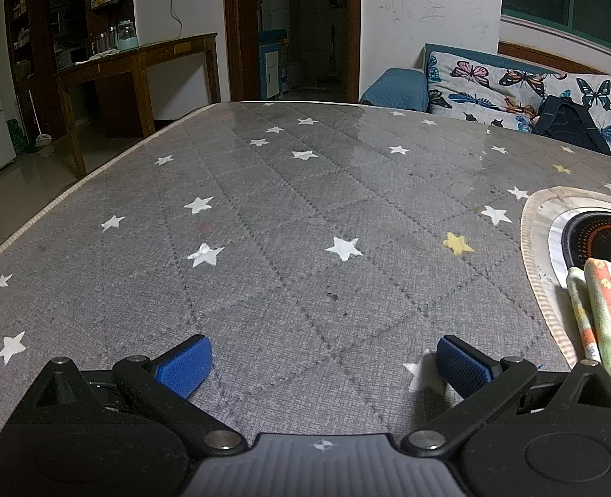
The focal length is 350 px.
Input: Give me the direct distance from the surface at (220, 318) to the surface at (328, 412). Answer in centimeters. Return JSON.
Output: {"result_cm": 7.2}
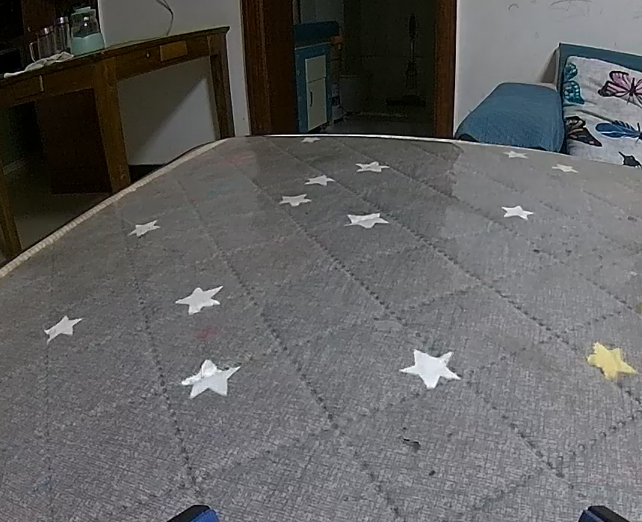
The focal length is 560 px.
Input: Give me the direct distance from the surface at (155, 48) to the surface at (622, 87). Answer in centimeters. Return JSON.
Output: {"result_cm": 151.6}
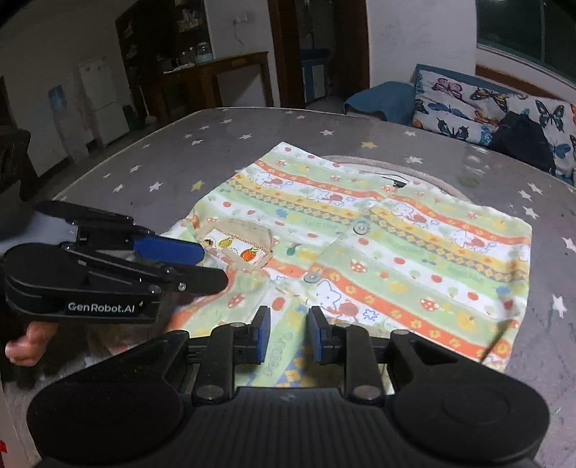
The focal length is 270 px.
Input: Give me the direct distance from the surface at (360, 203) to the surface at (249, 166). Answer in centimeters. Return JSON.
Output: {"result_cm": 14.1}
